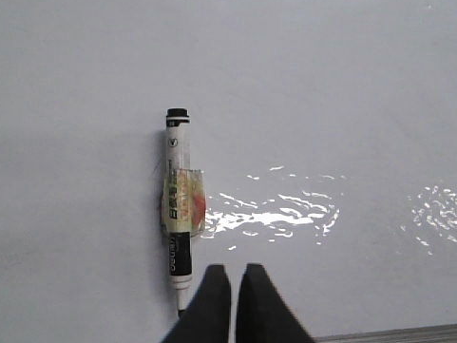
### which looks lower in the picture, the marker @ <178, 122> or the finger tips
the finger tips

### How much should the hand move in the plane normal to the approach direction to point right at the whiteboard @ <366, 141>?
10.0 cm right, 3.4 cm down

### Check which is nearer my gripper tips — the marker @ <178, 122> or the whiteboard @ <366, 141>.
the marker

